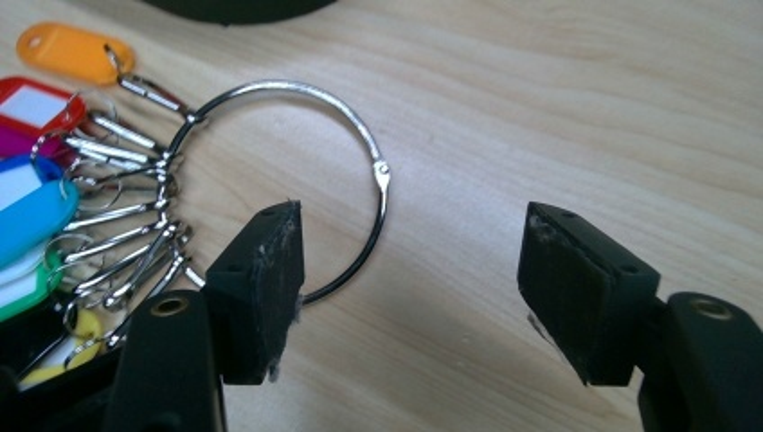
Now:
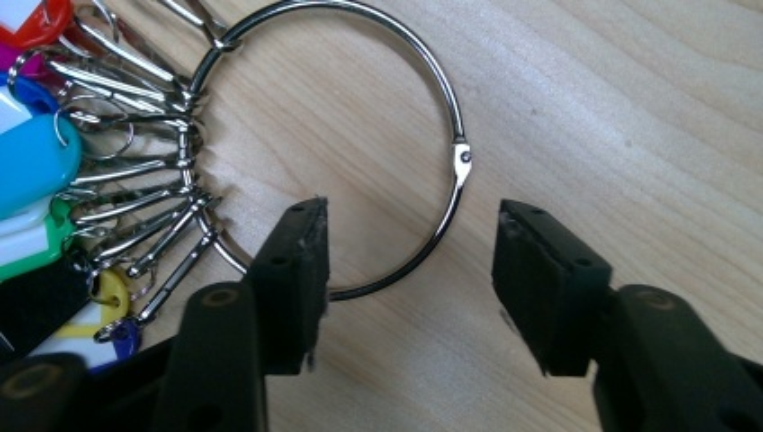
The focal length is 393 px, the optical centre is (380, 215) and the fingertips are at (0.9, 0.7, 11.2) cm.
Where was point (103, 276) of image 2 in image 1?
[82, 313]
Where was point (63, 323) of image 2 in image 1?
[35, 365]
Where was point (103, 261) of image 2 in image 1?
[81, 292]
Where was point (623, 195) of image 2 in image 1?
[521, 185]
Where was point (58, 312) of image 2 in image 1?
[32, 353]
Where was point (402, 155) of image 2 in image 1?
[335, 181]
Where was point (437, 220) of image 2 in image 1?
[372, 227]
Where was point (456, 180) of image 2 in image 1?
[380, 191]
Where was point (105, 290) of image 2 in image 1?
[82, 325]
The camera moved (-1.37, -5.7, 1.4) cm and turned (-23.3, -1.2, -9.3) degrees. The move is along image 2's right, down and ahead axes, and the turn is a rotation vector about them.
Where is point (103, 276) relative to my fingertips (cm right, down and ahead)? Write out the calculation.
Match in image 1: (82, 313)
Lens distortion: small
Without the rotation = (82, 313) rotated by (23.3, 1.2, 9.3) degrees = (94, 102)
Disparity in y = 102 − 276 = -174 px
Pixels from centre = 102 − 215 = -113 px
Depth = (focal length × move down − pixels from centre × move ahead) / disparity = (393 × (-5.7) − (-113) × 1.4) / (-174) = (-2240.1 − (-158.2)) / (-174) = -2081.9 / (-174) = 12.0 cm
Right of the camera = (x − centre x) × depth / focal length = (103 − 380) × 12.0 / 393 = -8.5 cm
Down from the camera = (y − centre y) × depth / focal length = (276 − 215) × 12.0 / 393 = 1.9 cm
From the fingertips = (right, down, depth) − fingertips = (-8.5, 1.9, 12.0) − (0.9, 0.7, 11.2) = (-9.4, 1.2, 0.8) cm
Between the fingers? no
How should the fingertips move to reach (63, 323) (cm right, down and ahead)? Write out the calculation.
Match in image 1: (35, 365)
Lens distortion: small
Without the rotation = (35, 365) rotated by (23.3, 1.2, 9.3) degrees = (56, 145)
Disparity in y = 145 − 323 = -178 px
Pixels from centre = 145 − 215 = -70 px
Depth = (focal length × move down − pixels from centre × move ahead) / disparity = (393 × (-5.7) − (-70) × 1.4) / (-178) = (-2240.1 − (-98)) / (-178) = -2142.1 / (-178) = 12.0 cm
Right of the camera = (x − centre x) × depth / focal length = (63 − 380) × 12.0 / 393 = -9.7 cm
Down from the camera = (y − centre y) × depth / focal length = (323 − 215) × 12.0 / 393 = 3.3 cm
From the fingertips = (right, down, depth) − fingertips = (-9.7, 3.3, 12.0) − (0.9, 0.7, 11.2) = (-10.6, 2.6, 0.8) cm
Between the fingers? no
